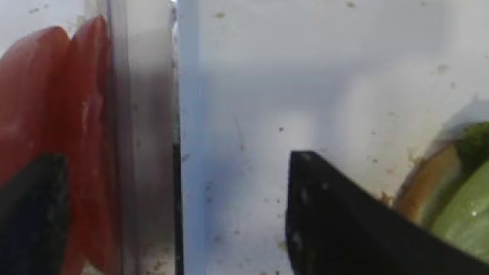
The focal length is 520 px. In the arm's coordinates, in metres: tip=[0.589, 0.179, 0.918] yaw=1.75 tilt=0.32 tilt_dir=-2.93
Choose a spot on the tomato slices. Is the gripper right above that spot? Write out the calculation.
Tomato slices: at (49, 141)
Going straight down, the gripper lands at: (176, 128)
Gap right in the picture ≈ -0.034 m
Gap up in the picture ≈ 0.007 m (measured parallel to the ground, though from here the point appears below the landing spot)
Picture right, in the arm's axes = (cos(yaw), sin(yaw)) = (cos(1.75), sin(1.75)) = (-0.178, 0.984)
Picture up, in the arm's axes = (-sin(yaw), cos(yaw)) = (-0.984, -0.178)
Move = gap right × picture right + gap up × picture up = -0.034 × (-0.178, 0.984) + 0.007 × (-0.984, -0.178) = (-0.001, -0.035) m
New position = tip + move = (0.589, 0.179) + (-0.001, -0.035) = (0.588, 0.144) m
Length of the move = √((-0.001)² + (-0.035)²) = 0.035 m
Lined up (within 0.02 m)? 0.035 ≥ 0.02, so no
